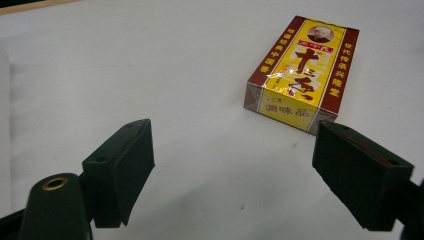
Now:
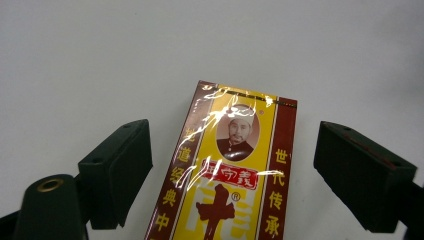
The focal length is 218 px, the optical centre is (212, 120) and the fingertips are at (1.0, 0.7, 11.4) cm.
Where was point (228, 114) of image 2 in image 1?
[314, 28]
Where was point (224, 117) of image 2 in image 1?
[311, 28]
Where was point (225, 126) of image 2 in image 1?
[312, 31]
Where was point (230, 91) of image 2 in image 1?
[316, 21]
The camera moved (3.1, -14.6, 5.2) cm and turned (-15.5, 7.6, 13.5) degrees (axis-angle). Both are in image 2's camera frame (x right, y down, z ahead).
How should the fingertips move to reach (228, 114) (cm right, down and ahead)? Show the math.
In image 1: (314, 28)
Lens distortion: small
Without the rotation = (314, 28) rotated by (15.5, -7.6, -13.5) degrees = (262, -68)
Parallax in y = -68 − 114 = -182 px
Pixels from centre = -68 − 120 = -188 px
Depth = (focal length × move down − pixels from centre × move ahead) ÷ parallax = (218 × (-14.6) − (-188) × 5.2) ÷ (-182) = (-3182.8 − (-977.6)) ÷ (-182) = -2205.2 ÷ (-182) = 12.1 cm
Right of the camera = (x − centre x) × depth ÷ focal length = (228 − 212) × 12.1 ÷ 218 = 0.9 cm
Down from the camera = (y − centre y) × depth ÷ focal length = (114 − 120) × 12.1 ÷ 218 = -0.3 cm
From the fingertips = (right, down, depth) − fingertips = (0.9, -0.3, 12.1) − (1.0, 0.7, 11.4) = (-0.1, -1.0, 0.7) cm
Would closing now pinch that exact spot? maybe
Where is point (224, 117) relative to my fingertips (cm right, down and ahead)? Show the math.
In image 1: (311, 28)
Lens distortion: small
Without the rotation = (311, 28) rotated by (15.5, -7.6, -13.5) degrees = (258, -67)
Parallax in y = -67 − 117 = -184 px
Pixels from centre = -67 − 120 = -187 px
Depth = (focal length × move down − pixels from centre × move ahead) ÷ parallax = (218 × (-14.6) − (-187) × 5.2) ÷ (-184) = (-3182.8 − (-972.4)) ÷ (-184) = -2210.4 ÷ (-184) = 12.0 cm
Right of the camera = (x − centre x) × depth ÷ focal length = (224 − 212) × 12.0 ÷ 218 = 0.7 cm
Down from the camera = (y − centre y) × depth ÷ focal length = (117 − 120) × 12.0 ÷ 218 = -0.2 cm
From the fingertips = (right, down, depth) − fingertips = (0.7, -0.2, 12.0) − (1.0, 0.7, 11.4) = (-0.3, -0.9, 0.6) cm
Would closing now pinch that exact spot? maybe
